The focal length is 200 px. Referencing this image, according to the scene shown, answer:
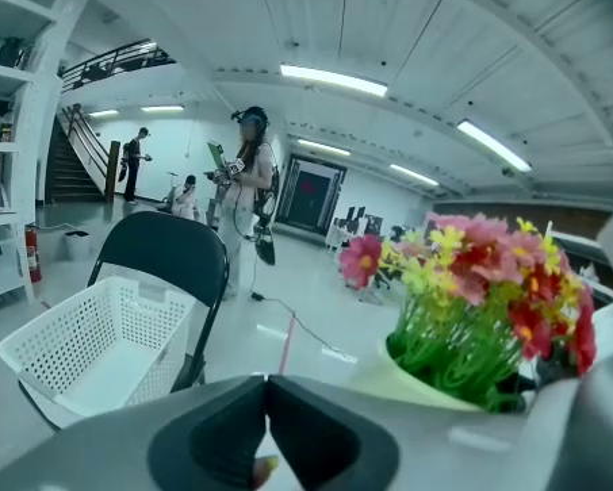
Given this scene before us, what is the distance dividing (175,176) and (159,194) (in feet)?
1.913

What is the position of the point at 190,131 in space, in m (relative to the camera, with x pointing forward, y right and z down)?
(3.827, -2.429, -2.620)

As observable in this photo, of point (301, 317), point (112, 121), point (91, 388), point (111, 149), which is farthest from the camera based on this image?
point (112, 121)

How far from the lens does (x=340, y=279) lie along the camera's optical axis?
3.425m

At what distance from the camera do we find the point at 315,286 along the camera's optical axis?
2.715m

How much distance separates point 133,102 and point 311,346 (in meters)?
6.089

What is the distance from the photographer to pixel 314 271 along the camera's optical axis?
3.391 m

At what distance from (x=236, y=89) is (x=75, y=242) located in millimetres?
3581

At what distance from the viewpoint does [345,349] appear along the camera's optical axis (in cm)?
148.9

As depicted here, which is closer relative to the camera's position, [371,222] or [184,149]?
[371,222]

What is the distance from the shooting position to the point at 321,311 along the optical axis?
2.007 m

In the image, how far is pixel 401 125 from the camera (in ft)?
11.039

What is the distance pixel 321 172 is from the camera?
577.5 cm

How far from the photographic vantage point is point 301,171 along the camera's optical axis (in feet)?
18.940

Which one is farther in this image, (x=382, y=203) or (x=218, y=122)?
(x=382, y=203)

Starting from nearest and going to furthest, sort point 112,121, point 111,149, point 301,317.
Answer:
point 301,317, point 111,149, point 112,121

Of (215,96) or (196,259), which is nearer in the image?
(196,259)

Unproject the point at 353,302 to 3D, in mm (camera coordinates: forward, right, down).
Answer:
(2580, 622, 715)

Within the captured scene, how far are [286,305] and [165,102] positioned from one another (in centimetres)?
506.3

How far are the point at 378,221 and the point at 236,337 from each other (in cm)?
281.4

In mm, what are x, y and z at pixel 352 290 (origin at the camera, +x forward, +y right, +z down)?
(3031, 697, 653)

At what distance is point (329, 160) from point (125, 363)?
6.008m

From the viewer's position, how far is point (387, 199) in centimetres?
558.7
